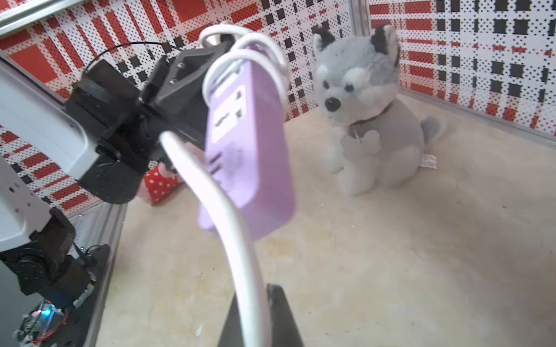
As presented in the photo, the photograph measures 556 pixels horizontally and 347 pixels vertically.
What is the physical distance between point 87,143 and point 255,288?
32.9 cm

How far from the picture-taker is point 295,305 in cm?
35.3

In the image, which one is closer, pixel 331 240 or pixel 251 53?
pixel 251 53

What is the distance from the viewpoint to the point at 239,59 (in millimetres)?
207

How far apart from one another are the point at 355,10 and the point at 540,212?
0.573m

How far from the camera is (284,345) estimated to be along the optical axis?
70mm

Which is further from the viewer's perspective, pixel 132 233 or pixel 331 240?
pixel 132 233

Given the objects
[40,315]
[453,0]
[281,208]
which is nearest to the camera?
[281,208]

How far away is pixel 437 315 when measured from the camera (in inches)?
11.99

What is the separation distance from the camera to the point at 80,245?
1.910ft

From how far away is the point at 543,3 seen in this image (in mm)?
403

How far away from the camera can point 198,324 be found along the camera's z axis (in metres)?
0.369

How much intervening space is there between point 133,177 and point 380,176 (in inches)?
14.22

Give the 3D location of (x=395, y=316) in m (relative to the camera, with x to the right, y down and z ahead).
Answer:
(0.124, 0.142, 0.314)

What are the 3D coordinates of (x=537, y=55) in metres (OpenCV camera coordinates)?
(0.397, -0.170, 0.443)

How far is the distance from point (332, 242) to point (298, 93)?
0.485m

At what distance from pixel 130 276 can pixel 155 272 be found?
5.0cm

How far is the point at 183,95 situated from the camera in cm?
23.9

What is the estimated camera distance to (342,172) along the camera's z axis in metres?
0.447

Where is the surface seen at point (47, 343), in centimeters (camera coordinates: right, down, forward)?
(-34.9, 23.8, 39.9)

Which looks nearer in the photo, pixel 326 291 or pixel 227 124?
pixel 227 124

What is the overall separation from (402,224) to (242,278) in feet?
1.221

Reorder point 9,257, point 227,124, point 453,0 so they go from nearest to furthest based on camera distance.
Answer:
point 227,124, point 9,257, point 453,0
